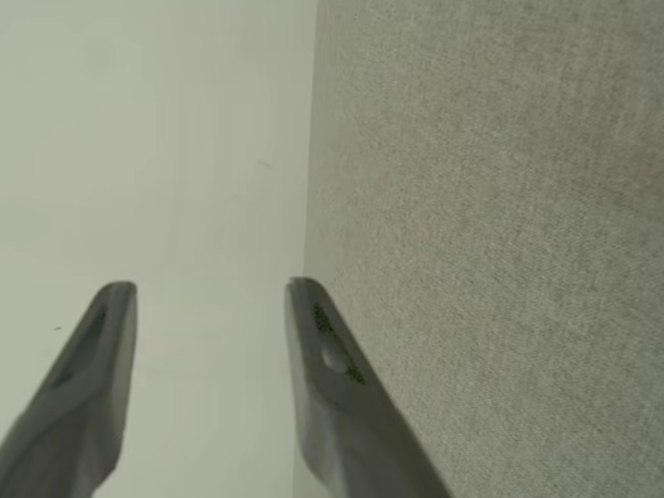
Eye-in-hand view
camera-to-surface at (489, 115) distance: 21 centimeters
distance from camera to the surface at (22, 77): 53 centimeters
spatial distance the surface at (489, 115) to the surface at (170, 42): 43 centimeters
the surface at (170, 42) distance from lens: 56 centimeters
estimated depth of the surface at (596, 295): 17 centimeters
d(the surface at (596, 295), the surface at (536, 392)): 4 centimeters
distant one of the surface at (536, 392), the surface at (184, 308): the surface at (184, 308)
